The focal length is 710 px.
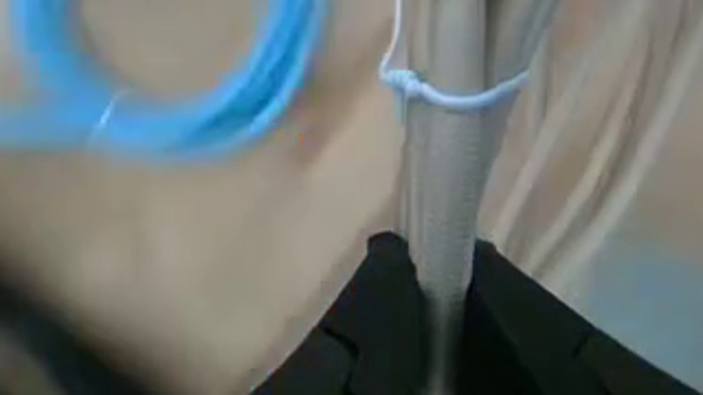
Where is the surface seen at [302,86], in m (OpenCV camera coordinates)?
(-0.021, -0.048, 0.305)

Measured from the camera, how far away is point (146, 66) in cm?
30.8

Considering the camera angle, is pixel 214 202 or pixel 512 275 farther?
pixel 214 202

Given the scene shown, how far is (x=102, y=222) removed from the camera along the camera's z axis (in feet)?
1.06

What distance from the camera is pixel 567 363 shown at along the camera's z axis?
0.224ft

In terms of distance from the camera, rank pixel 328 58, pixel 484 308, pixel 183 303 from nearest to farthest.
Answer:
pixel 484 308, pixel 328 58, pixel 183 303

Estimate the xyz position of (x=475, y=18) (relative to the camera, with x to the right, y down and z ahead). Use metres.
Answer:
(0.015, -0.022, 0.087)

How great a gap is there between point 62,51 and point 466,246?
0.27m

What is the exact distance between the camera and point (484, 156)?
92 mm

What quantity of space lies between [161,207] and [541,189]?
0.17 metres

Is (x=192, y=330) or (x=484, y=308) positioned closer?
(x=484, y=308)

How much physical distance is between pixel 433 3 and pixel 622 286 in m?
0.26

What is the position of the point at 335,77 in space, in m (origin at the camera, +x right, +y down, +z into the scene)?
(-0.007, -0.052, 0.303)

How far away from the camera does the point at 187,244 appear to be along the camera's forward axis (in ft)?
1.06

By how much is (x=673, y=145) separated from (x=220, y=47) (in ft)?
0.65

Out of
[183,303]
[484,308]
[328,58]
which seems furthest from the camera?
[183,303]

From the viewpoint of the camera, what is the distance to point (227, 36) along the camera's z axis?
0.30 meters

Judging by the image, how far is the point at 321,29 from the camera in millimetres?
299

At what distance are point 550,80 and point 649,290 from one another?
0.10 m

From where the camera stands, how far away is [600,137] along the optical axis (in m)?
0.30

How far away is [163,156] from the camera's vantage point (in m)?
0.32

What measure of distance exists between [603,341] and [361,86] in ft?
0.79
